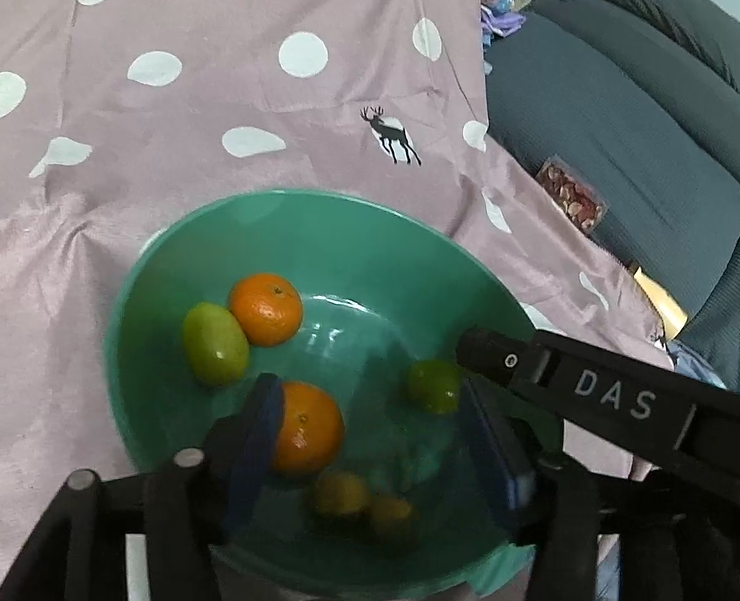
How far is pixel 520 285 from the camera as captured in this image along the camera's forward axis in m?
0.39

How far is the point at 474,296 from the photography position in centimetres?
22.7

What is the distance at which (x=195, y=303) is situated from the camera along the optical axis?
18.9 centimetres

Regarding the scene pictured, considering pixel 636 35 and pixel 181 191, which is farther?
pixel 636 35

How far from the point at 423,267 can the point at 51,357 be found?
226 millimetres

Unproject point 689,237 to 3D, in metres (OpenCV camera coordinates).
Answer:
(0.537, -0.101, 0.487)

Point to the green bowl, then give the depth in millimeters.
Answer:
(173, 264), 161 millimeters

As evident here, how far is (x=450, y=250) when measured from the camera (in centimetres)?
22.8

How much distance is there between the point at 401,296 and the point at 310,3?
0.45 meters

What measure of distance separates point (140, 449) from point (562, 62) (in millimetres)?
828

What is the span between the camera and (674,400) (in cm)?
5.4

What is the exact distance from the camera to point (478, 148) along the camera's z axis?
0.56 metres

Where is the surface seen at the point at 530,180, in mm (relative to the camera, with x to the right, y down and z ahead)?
(249, -184, 548)

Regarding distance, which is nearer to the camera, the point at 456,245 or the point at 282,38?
the point at 456,245

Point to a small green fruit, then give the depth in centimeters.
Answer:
(433, 384), 21.5 centimeters

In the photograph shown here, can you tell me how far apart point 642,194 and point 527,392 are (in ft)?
2.05

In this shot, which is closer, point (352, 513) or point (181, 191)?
point (352, 513)

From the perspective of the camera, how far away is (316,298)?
0.25m

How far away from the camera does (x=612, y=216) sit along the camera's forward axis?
1.708ft

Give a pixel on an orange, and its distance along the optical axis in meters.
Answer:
[266,308], 0.203 meters
